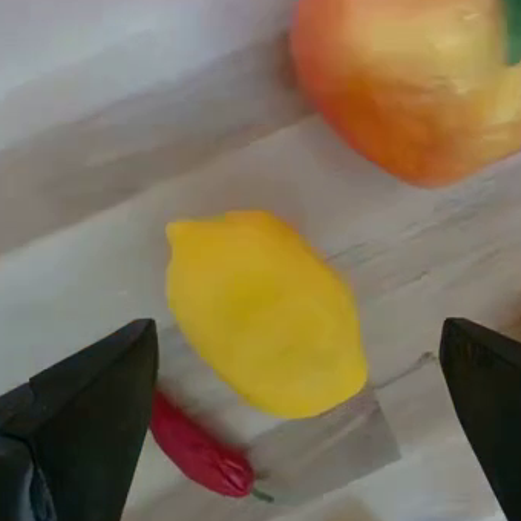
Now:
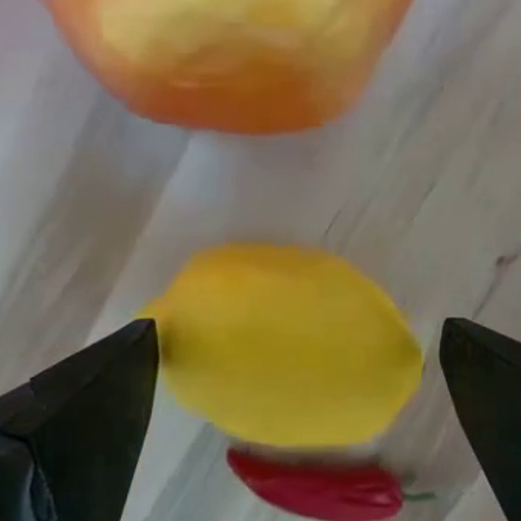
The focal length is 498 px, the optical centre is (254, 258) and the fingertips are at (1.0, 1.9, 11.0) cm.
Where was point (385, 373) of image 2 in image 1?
[337, 374]
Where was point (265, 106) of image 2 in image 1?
[402, 148]
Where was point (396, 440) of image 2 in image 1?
[273, 442]
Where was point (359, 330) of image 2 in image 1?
[337, 338]
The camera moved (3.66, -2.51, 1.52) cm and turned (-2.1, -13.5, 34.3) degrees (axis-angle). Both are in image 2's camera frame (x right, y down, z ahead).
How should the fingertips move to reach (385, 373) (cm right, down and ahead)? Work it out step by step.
Match in image 1: (337, 374)
Lens distortion: small
Without the rotation = (337, 374) rotated by (2.1, 13.5, -34.3) degrees = (509, 257)
Parallax in x = 509 - 385 = 124 px
Pixels from centre = 509 - 254 = 255 px
Depth = (focal length * move right - pixels from centre * move ahead) / parallax = (498 * 3.66 - 255 * 1.52) / 124 = (1822.68 - 387.6) / 124 = 1435.08 / 124 = 11.6 cm
Right of the camera = (x - centre x) * depth / focal length = (385 - 254) * 11.6 / 498 = 3.1 cm
Down from the camera = (y - centre y) * depth / focal length = (373 - 258) * 11.6 / 498 = 2.7 cm
From the fingertips = (right, down, depth) - fingertips = (3.1, 2.7, 11.6) - (1.0, 1.9, 11.0) = (2.1, 0.8, 0.6) cm
Would the fingertips close on that exact spot? maybe
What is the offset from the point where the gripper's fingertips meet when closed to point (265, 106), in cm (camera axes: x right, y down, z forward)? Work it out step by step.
Match in image 1: (402, 148)
Lens distortion: small
Without the rotation = (402, 148) rotated by (2.1, 13.5, -34.3) degrees = (430, 12)
Parallax in x = 430 - 265 = 165 px
Pixels from centre = 430 - 254 = 176 px
Depth = (focal length * move right - pixels from centre * move ahead) / parallax = (498 * 3.66 - 176 * 1.52) / 165 = (1822.68 - 267.52) / 165 = 1555.16 / 165 = 9.4 cm
Right of the camera = (x - centre x) * depth / focal length = (265 - 254) * 9.4 / 498 = 0.2 cm
Down from the camera = (y - centre y) * depth / focal length = (106 - 258) * 9.4 / 498 = -2.9 cm
From the fingertips = (right, down, depth) - fingertips = (0.2, -2.9, 9.4) - (1.0, 1.9, 11.0) = (-0.8, -4.8, -1.6) cm
Would the fingertips close on that exact spot? no
